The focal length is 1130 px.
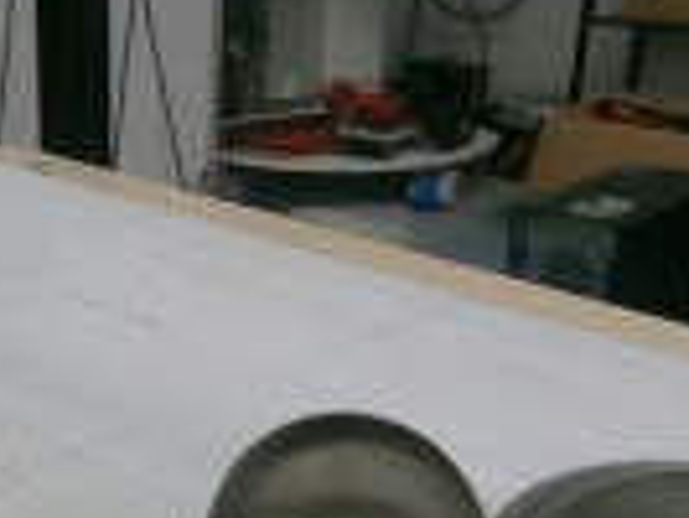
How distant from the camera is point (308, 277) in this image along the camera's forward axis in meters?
0.563

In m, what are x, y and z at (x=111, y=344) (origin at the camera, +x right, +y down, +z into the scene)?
(-0.097, 0.035, 0.465)

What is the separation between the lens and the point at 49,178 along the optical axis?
2.417 ft

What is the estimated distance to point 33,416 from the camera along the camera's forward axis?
39.2cm

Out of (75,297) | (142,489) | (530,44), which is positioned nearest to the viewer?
(142,489)

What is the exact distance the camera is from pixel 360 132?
308.2 centimetres

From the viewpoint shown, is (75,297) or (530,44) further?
(530,44)

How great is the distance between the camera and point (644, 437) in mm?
413

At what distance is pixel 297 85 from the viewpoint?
3275mm

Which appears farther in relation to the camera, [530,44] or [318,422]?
[530,44]

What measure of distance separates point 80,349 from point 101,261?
119 mm

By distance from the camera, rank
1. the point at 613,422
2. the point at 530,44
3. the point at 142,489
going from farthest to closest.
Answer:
the point at 530,44 → the point at 613,422 → the point at 142,489

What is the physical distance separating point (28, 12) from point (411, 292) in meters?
1.275

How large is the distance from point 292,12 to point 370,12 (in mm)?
221

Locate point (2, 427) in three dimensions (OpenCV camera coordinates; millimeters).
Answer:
(-120, 59, 384)

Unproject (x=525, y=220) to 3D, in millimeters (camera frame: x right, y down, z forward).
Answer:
(258, -53, 1831)

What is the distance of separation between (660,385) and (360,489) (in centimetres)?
22.0

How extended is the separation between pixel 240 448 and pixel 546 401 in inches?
4.65

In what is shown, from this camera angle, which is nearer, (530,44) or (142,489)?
(142,489)

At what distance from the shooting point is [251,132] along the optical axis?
10.251ft

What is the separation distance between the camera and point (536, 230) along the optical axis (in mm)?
1823

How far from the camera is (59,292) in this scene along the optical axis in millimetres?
523

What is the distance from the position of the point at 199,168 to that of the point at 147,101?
8.33 inches
